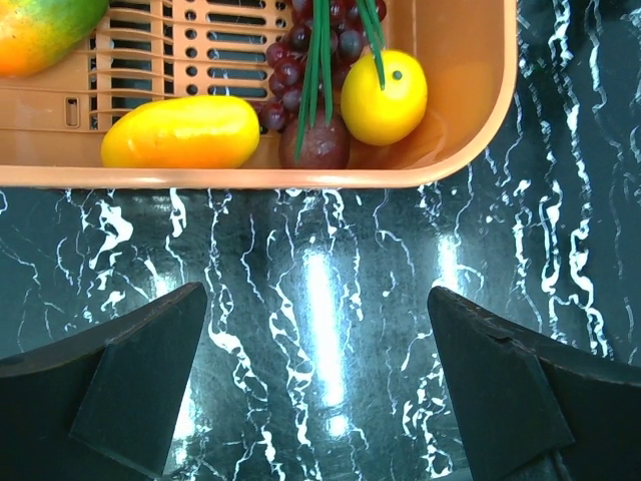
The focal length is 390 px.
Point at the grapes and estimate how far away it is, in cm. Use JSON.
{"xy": [290, 71], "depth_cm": 29.5}
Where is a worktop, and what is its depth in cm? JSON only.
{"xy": [321, 402], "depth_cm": 37.3}
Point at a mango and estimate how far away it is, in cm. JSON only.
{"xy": [39, 30], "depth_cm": 25.9}
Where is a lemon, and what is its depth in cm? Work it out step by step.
Position in the image: (384, 97)
Edges: (383, 50), (383, 145)
Span in pixels = 145 - 50 = 95 px
Real span ~ 6.6 cm
Depth = focal length * real span / span in pixels = 390 * 6.6 / 95 = 27.1 cm
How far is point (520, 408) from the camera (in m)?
0.083
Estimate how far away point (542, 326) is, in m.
0.422
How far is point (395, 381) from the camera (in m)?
0.388
